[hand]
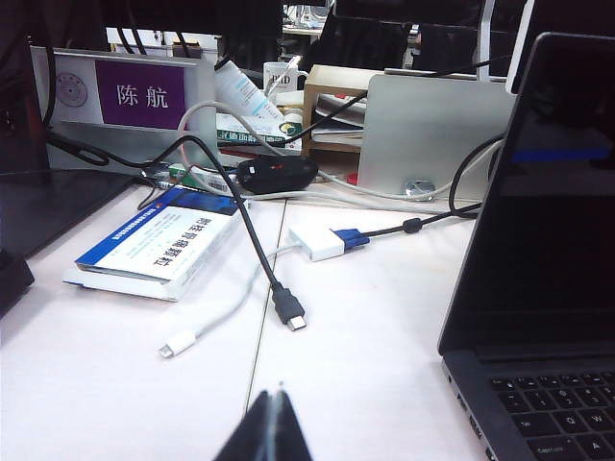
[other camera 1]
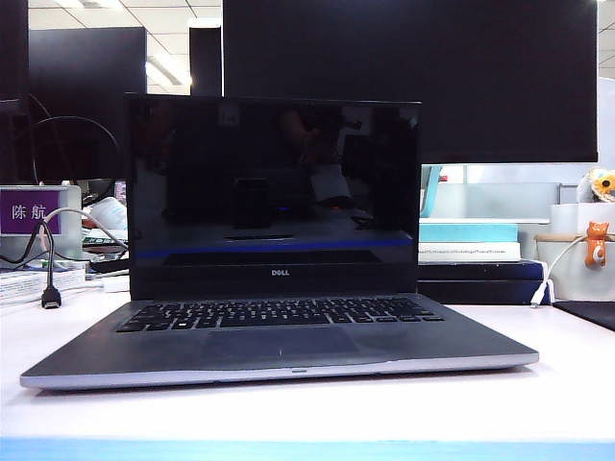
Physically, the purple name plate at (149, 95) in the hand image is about 4.3 inches in length.
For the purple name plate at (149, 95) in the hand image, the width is 3.0 inches.
